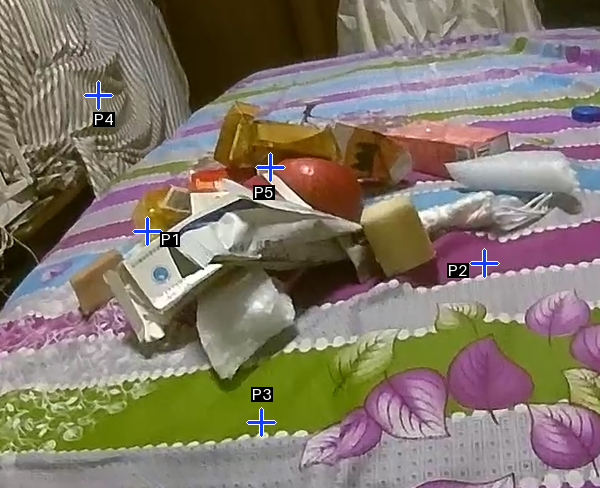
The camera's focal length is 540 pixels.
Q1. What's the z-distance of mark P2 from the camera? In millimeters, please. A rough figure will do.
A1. 309

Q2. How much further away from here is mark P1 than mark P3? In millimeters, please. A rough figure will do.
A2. 306

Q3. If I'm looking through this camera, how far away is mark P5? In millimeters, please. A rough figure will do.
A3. 428

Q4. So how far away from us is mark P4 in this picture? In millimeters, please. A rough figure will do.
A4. 1618

